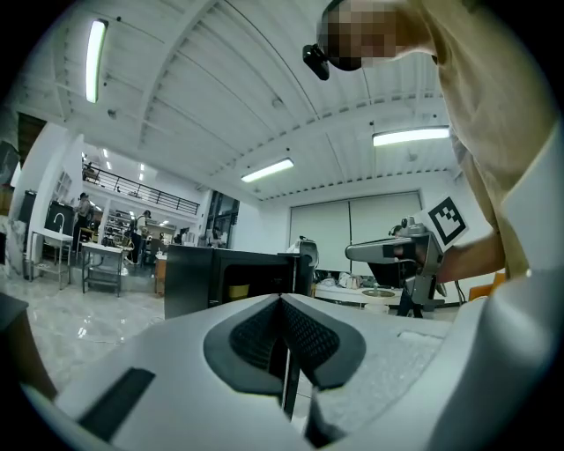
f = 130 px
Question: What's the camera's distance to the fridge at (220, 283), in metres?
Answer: 0.25 m

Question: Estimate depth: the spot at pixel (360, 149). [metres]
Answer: 1.95 m

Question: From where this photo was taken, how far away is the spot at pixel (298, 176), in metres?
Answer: 3.04 m

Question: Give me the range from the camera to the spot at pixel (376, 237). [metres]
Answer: 2.65 m

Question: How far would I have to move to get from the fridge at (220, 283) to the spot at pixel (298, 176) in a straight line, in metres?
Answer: 3.11 m

